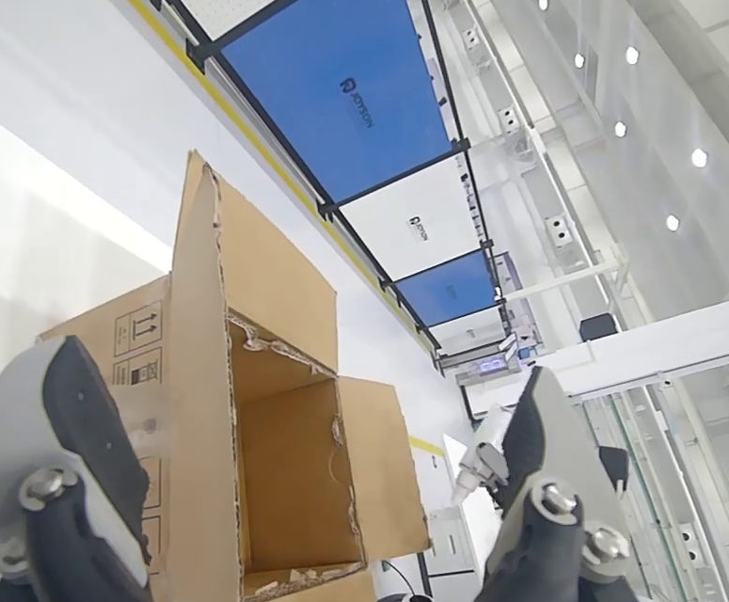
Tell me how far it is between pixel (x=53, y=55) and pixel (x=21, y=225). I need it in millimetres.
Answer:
1360 millimetres
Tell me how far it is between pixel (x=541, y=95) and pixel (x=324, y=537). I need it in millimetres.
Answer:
7232 millimetres
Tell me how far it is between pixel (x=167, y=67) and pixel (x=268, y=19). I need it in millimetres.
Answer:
559 millimetres
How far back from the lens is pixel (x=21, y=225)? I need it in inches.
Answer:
15.3 inches
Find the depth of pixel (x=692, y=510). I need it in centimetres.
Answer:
567.1 centimetres
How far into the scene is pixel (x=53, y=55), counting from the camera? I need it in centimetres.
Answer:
134.9 centimetres
